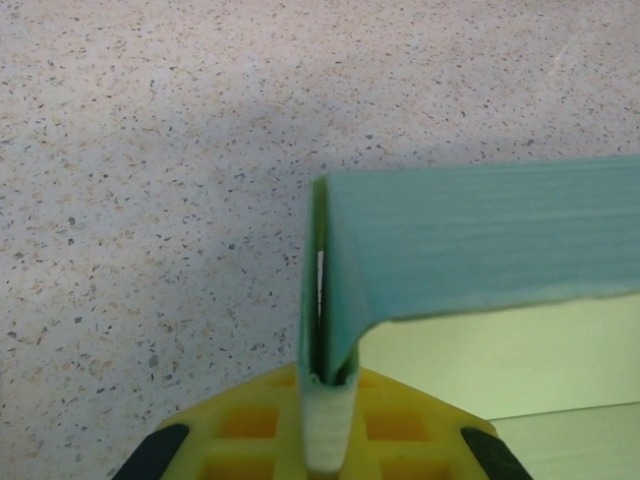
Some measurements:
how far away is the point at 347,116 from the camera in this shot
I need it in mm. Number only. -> 250
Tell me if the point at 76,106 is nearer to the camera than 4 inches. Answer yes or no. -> No.
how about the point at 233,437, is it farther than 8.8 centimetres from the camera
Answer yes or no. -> No.
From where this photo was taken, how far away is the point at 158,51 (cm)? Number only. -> 25.9
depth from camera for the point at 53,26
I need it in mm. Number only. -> 259
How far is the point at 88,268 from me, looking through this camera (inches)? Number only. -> 7.2
